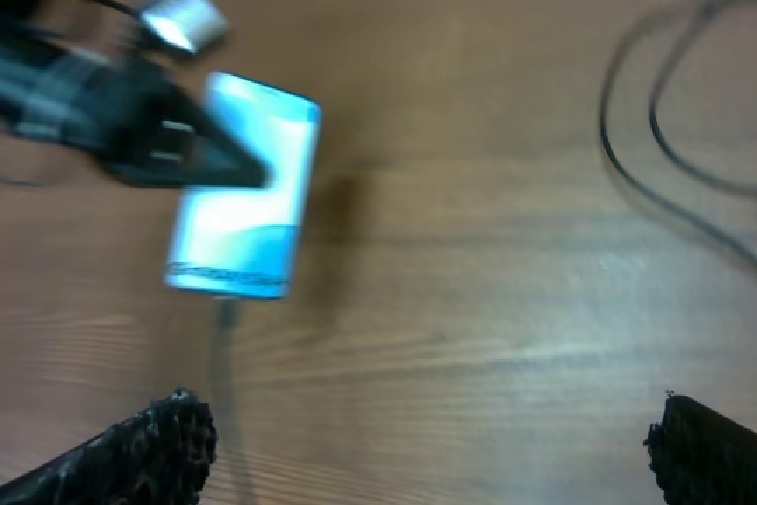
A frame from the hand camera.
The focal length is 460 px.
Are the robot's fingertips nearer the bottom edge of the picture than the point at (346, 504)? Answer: No.
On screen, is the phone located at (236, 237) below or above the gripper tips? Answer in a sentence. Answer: In the picture, the phone located at (236, 237) is above the gripper tips.
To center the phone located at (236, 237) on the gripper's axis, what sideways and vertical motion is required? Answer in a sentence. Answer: Move 145mm to the left and 52mm down.
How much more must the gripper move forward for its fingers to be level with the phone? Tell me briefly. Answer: Roughly 219mm ahead of the tips.
